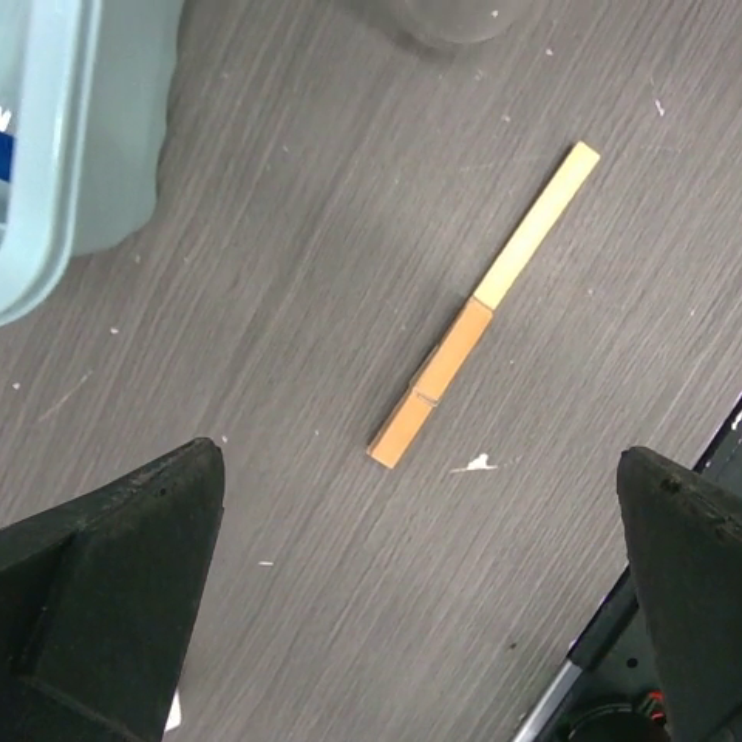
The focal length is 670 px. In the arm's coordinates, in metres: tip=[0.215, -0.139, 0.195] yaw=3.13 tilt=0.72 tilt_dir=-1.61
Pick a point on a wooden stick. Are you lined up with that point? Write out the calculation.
Wooden stick: pixel (441, 367)
Going straight down, the gripper lands at: (414, 354)
Gap right in the picture ≈ 0.012 m
Gap up in the picture ≈ -0.004 m
Picture right, in the arm's axes = (cos(yaw), sin(yaw)) = (cos(3.13), sin(3.13)) = (-1.000, 0.012)
Picture up, in the arm's axes = (-sin(yaw), cos(yaw)) = (-0.012, -1.000)
Move = gap right × picture right + gap up × picture up = 0.012 × (-1.000, 0.012) + (-0.004) × (-0.012, -1.000) = (-0.012, 0.004) m
Target = tip + move = (0.215, -0.139) + (-0.012, 0.004) = (0.203, -0.135) m
Distance to move = √((-0.012)² + 0.004²) = 0.013 m
Lined up (within 0.02 m)? 0.013 < 0.02, so yes
